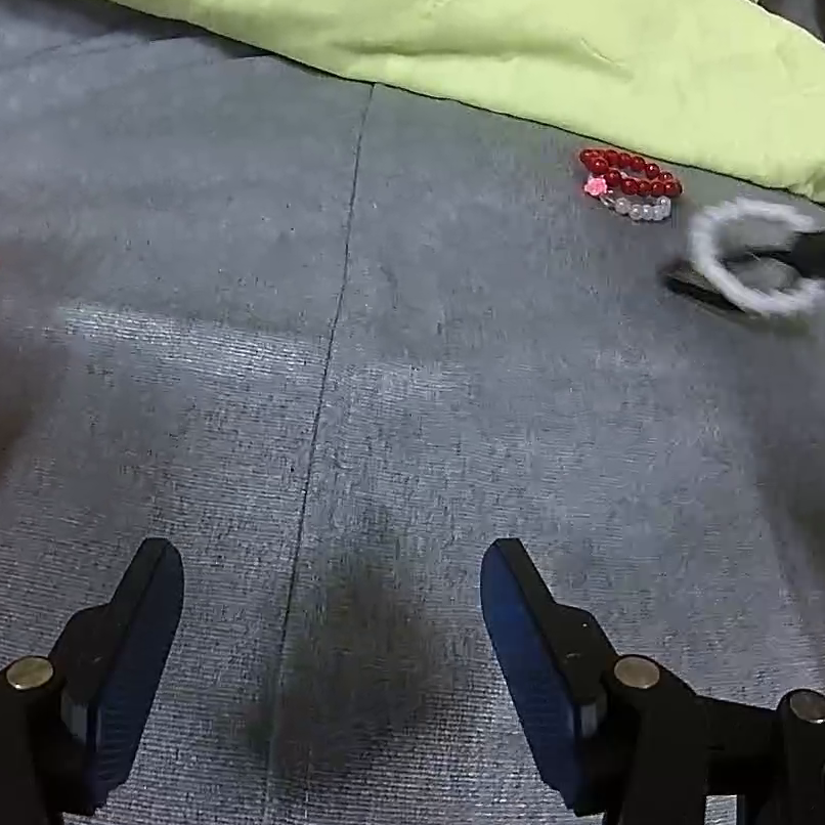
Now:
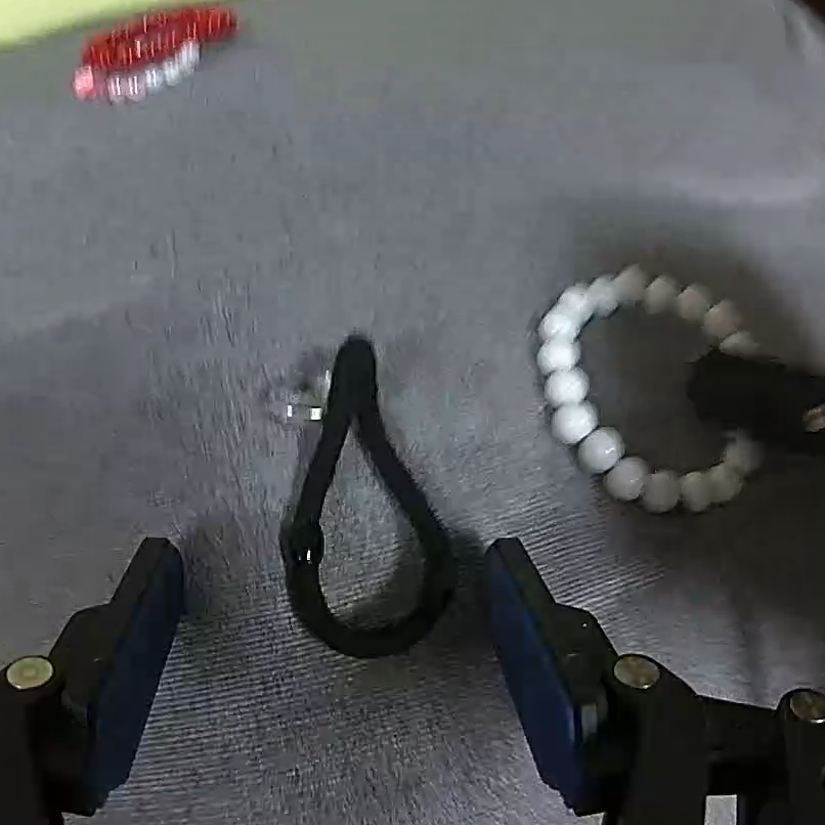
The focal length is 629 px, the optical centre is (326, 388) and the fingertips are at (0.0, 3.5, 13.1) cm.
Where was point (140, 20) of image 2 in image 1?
[614, 152]
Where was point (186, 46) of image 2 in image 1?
[663, 197]
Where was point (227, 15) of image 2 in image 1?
[677, 184]
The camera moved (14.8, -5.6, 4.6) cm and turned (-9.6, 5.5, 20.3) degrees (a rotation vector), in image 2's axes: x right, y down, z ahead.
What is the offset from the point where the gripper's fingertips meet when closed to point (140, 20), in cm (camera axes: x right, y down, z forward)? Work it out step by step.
Same point in image 1: (614, 152)
Lens distortion: too large to triangulate
Estimated depth ≈ 23.6 cm
Right of the camera ≈ -8.2 cm
Down from the camera ≈ -16.3 cm
From the fingertips = (right, down, depth) - fingertips = (-8.2, -16.3, 23.6) - (0.0, 3.5, 13.1) = (-8.2, -19.8, 10.5) cm
Between the fingers? no
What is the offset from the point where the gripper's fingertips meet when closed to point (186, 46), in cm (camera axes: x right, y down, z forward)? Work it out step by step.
Same point in image 1: (663, 197)
Lens distortion: too large to triangulate
Estimated depth ≈ 21.9 cm
Right of the camera ≈ -5.5 cm
Down from the camera ≈ -13.6 cm
From the fingertips = (right, down, depth) - fingertips = (-5.5, -13.6, 21.9) - (0.0, 3.5, 13.1) = (-5.5, -17.1, 8.8) cm
Between the fingers? no
